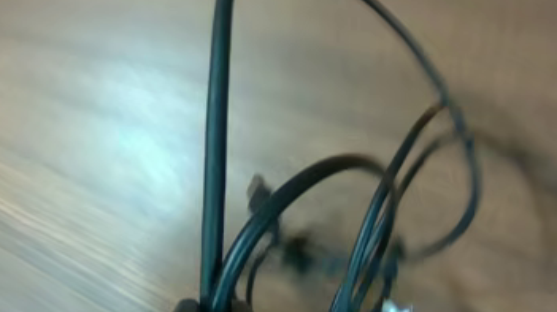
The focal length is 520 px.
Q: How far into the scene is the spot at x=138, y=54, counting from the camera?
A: Its depth is about 37.4 centimetres.
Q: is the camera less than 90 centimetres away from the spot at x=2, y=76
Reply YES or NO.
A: YES
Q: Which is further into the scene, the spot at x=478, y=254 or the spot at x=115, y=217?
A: the spot at x=115, y=217
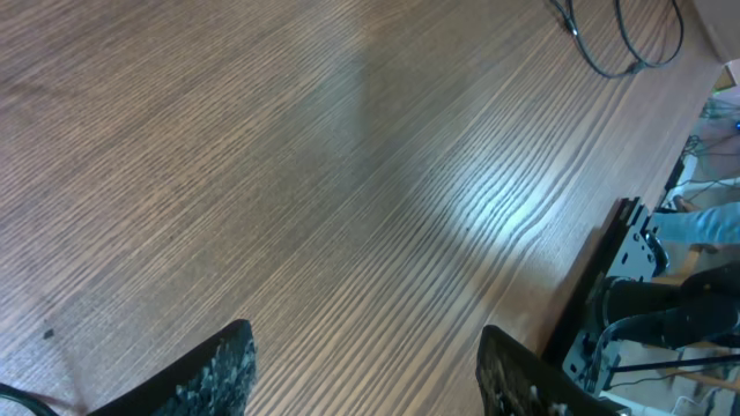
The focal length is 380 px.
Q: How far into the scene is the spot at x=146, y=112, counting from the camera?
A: Its depth is about 24.7 centimetres.
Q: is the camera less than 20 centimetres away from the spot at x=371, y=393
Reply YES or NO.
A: NO
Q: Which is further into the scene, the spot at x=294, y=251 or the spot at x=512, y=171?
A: the spot at x=512, y=171
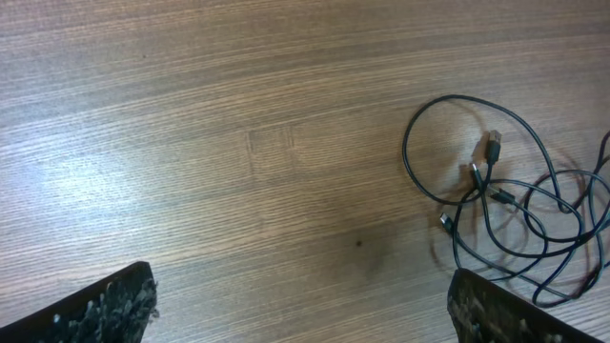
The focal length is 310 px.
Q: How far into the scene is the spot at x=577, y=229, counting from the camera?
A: Its depth is about 32.2 centimetres.
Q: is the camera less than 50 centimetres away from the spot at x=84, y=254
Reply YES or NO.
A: YES
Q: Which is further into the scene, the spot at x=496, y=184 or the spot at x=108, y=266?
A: the spot at x=496, y=184
